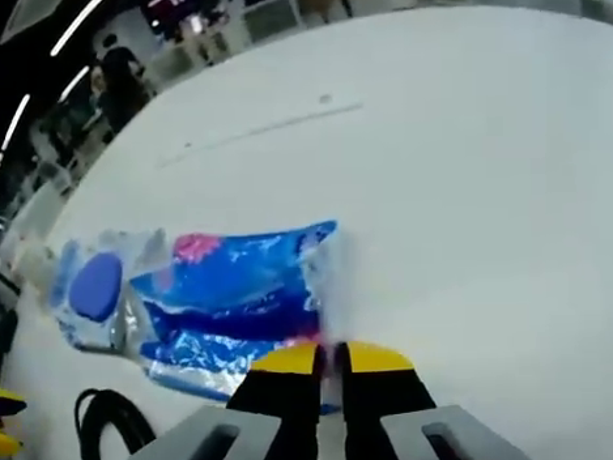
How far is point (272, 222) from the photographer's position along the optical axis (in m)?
0.19

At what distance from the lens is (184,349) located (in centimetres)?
14.4

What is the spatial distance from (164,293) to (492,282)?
0.18m

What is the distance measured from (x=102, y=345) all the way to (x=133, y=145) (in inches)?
19.06

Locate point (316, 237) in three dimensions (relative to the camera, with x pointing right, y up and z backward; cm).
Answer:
(0.6, -0.4, -15.7)

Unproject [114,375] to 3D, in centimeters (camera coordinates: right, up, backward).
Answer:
(-14.8, -11.2, -15.2)

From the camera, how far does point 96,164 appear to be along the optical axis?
2.001ft

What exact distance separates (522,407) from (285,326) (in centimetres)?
11.7

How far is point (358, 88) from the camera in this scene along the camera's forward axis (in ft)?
0.93

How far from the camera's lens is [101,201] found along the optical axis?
375 millimetres

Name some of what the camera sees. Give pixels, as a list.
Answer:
- small blue packet [234,292]

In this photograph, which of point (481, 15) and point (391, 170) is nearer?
point (391, 170)

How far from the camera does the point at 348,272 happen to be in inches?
5.77

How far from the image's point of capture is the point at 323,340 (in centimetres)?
12.7

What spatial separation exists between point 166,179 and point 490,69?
1.362ft

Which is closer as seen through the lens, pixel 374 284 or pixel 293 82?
pixel 374 284

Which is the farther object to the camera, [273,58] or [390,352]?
[273,58]

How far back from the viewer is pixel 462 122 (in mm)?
190
